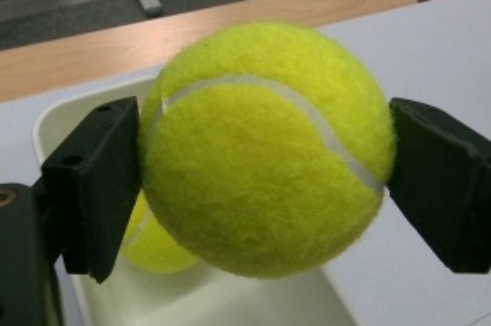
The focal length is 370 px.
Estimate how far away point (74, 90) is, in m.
0.334
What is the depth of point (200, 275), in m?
0.242
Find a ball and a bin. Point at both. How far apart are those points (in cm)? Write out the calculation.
Ball: at (265, 148), depth ≈ 8.5 cm
Bin: at (218, 318), depth ≈ 22.8 cm
Gap in the image plane ≈ 10.3 cm
Depth gap = 22.8 − 8.5 = 14.3 cm
Distance = √(gap in the image plane² + depth gap²) = √(10.3² + 14.3²) = 17.6 cm
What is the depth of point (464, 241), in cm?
8.0
